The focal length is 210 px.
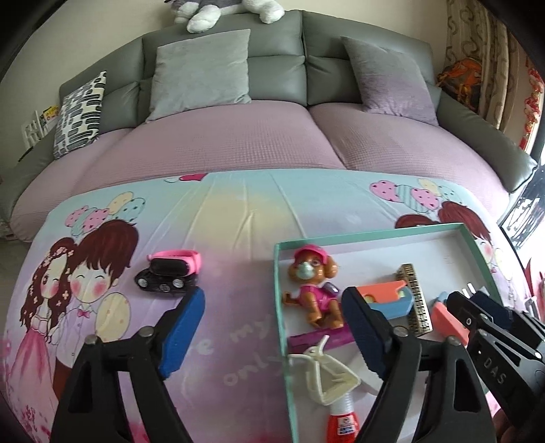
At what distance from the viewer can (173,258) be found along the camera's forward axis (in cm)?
18.7

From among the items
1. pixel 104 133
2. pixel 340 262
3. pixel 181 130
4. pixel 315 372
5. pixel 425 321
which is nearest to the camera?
pixel 315 372

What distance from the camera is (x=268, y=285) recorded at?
0.21 m

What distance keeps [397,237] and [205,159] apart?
37.6 centimetres

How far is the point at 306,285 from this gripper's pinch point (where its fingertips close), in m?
0.06

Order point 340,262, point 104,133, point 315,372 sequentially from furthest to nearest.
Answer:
point 104,133 → point 340,262 → point 315,372

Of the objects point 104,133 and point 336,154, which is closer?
point 336,154

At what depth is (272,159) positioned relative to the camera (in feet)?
1.29

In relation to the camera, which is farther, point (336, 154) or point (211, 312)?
point (336, 154)

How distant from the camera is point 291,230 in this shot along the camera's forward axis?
25.5 centimetres

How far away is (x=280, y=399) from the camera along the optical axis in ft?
0.46

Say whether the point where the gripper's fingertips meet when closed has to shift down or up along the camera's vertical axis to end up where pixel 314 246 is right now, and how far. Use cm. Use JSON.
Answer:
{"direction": "up", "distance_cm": 2.4}

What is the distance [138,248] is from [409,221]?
38.2 cm

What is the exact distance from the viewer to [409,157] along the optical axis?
40.4 centimetres

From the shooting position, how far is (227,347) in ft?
0.57

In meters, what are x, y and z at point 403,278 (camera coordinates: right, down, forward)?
(0.142, 0.047, 0.189)

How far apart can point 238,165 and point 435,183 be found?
0.41m

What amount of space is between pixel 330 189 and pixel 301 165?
0.11 metres

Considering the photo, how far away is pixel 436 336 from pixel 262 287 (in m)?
0.20

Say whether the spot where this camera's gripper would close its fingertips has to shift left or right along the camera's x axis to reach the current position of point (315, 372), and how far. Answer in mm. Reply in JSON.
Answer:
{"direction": "right", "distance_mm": 30}

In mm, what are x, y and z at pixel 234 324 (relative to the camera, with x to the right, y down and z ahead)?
(-36, 87, 187)

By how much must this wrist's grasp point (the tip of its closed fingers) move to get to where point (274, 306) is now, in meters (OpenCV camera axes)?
(0.003, 0.036, 0.068)

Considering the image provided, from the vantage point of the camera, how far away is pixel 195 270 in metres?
0.20

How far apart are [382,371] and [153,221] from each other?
0.31m

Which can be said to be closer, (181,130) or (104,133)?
(181,130)

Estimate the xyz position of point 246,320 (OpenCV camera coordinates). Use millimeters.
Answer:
(-24, 83, 190)

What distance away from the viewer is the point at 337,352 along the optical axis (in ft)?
0.53
